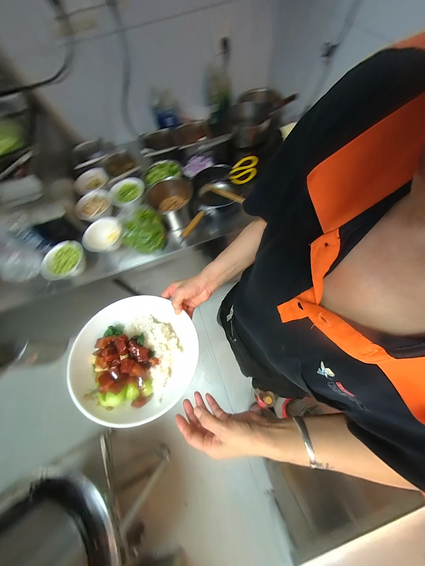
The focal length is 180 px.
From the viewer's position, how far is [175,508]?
104.7 centimetres

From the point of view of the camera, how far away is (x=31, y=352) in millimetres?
1169

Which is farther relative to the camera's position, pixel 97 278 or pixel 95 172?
pixel 95 172

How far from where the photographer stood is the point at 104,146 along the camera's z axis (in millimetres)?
941

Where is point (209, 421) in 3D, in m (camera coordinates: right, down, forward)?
(-0.005, 0.217, 0.283)

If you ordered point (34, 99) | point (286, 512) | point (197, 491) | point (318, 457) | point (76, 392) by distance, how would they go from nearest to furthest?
point (318, 457) < point (76, 392) < point (286, 512) < point (34, 99) < point (197, 491)

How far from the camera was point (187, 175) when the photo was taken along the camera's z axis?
820 mm

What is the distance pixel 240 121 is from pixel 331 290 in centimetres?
97.1

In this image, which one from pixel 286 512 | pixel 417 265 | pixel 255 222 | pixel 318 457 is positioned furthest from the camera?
pixel 286 512

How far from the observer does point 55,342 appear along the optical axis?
126.0cm

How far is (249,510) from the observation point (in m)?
1.062

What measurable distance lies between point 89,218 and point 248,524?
181.5cm

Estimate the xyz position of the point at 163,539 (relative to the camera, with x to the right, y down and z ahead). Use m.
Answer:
(-0.266, 1.387, 0.978)

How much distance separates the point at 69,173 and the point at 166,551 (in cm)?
194.3

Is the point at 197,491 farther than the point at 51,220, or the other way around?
the point at 197,491

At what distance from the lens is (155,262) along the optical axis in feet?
2.452

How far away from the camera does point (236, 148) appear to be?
0.815m

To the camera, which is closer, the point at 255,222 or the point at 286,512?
the point at 255,222

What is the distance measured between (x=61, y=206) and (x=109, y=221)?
0.553 feet

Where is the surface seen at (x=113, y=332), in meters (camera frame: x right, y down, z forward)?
(-0.201, 0.100, 0.368)

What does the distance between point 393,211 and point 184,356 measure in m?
0.367

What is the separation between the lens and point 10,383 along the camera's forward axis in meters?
1.219

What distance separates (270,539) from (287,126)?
2103mm
